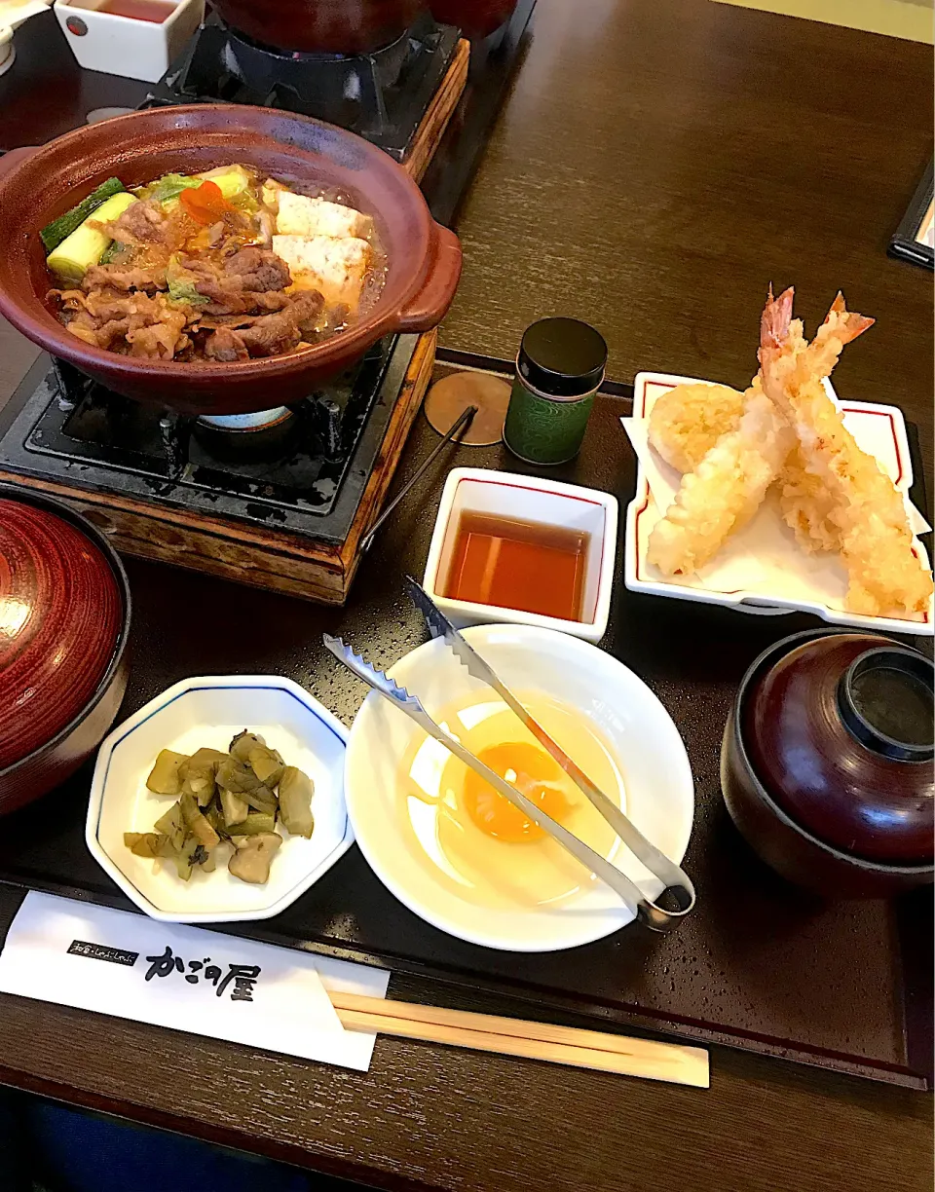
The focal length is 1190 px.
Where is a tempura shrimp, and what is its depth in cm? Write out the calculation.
Location: (723, 488)
Opposite edges: (663, 574), (775, 411)
Span in pixels = sqrt((775 - 663)^2 + (574 - 411)^2) = 198 px
Physical span ≈ 8.0 cm
Distance from the camera = focal length * physical span / span in pixels = 1190 * 8.0 / 198 = 48.1 cm
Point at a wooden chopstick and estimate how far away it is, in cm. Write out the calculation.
Location: (525, 1039)
Opposite edges: (335, 1007), (707, 1068)
Span in pixels = sqrt((707 - 335)^2 + (1068 - 1007)^2) = 377 px
Physical span ≈ 12.8 cm
Distance from the camera = focal length * physical span / span in pixels = 1190 * 12.8 / 377 = 40.4 cm
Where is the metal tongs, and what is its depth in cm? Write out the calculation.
Location: (518, 798)
Opposite edges: (324, 637), (683, 915)
Span in pixels = sqrt((683 - 324)^2 + (915 - 637)^2) = 454 px
Physical span ≈ 15.6 cm
Distance from the camera = focal length * physical span / span in pixels = 1190 * 15.6 / 454 = 40.9 cm
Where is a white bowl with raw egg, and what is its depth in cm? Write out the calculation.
Location: (485, 830)
Opposite edges: (352, 823), (684, 754)
Span in pixels = sqrt((684 - 352)^2 + (823 - 754)^2) = 339 px
Physical span ≈ 12.3 cm
Distance from the camera = focal length * physical span / span in pixels = 1190 * 12.3 / 339 = 43.2 cm
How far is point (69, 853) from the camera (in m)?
0.43
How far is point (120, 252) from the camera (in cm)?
46.8
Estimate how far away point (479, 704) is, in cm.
46.4
